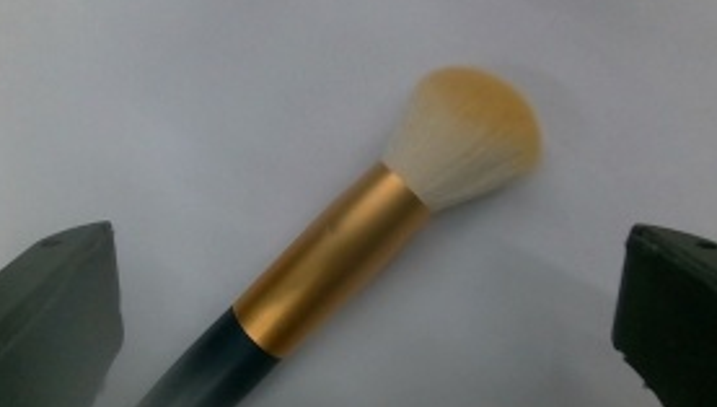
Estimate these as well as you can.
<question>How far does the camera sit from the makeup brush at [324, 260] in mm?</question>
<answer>About 119 millimetres from the camera.</answer>
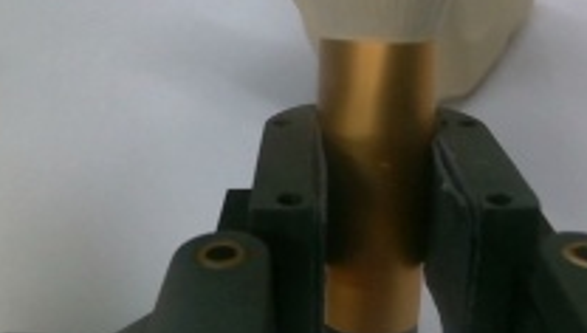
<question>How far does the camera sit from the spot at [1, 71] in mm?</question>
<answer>About 358 millimetres from the camera.</answer>
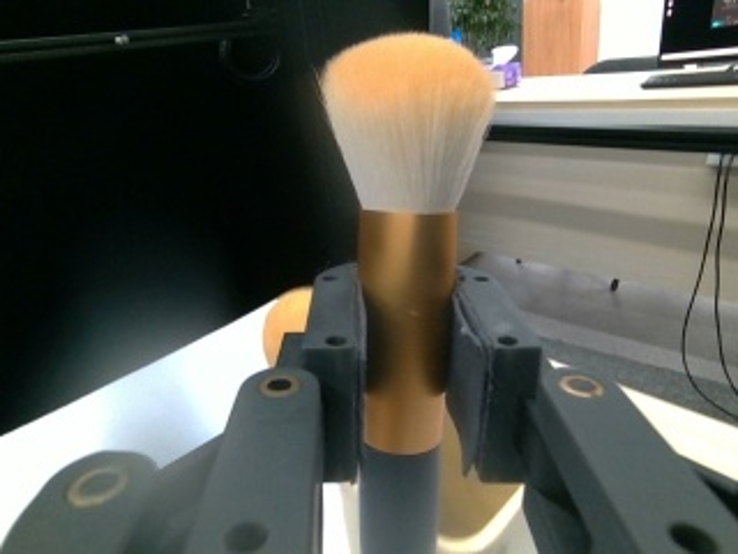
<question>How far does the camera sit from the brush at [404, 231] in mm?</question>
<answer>About 78 millimetres from the camera.</answer>
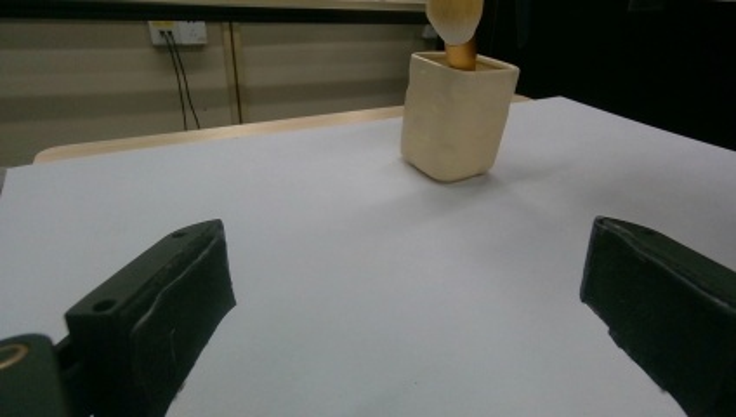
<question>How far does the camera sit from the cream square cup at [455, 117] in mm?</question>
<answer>About 332 millimetres from the camera.</answer>
